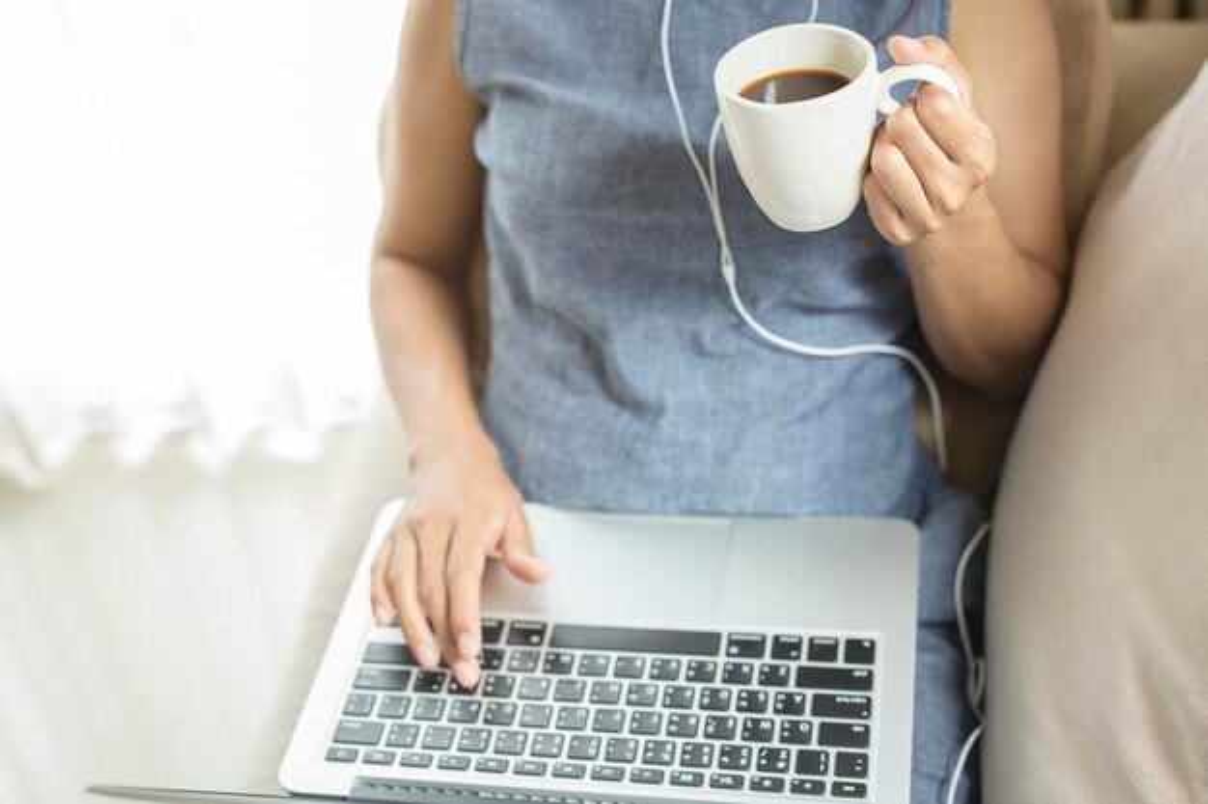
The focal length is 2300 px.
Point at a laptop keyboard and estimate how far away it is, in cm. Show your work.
Position in the image: (624, 708)
Edges: (346, 708), (871, 712)
Size in pixels = sqrt((871 - 346)^2 + (712 - 708)^2) = 525 px
Actual size ≈ 27.7 cm
Distance = focal length * actual size / size in pixels = 2300 * 27.7 / 525 = 121.4 cm
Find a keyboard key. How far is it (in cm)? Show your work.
Position in the image: (637, 641)
Edges: (552, 637), (720, 644)
Size in pixels = sqrt((720 - 552)^2 + (644 - 637)^2) = 168 px
Actual size ≈ 9.1 cm
Distance = focal length * actual size / size in pixels = 2300 * 9.1 / 168 = 124.6 cm
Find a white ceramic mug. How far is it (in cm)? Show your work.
Position in the image: (811, 130)
Edges: (772, 220), (842, 27)
Size in pixels = sqrt((842 - 772)^2 + (220 - 27)^2) = 205 px
Actual size ≈ 9.7 cm
Distance = focal length * actual size / size in pixels = 2300 * 9.7 / 205 = 108.8 cm
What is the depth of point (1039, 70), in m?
1.220
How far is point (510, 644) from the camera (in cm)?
125.8
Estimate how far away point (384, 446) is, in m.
1.499
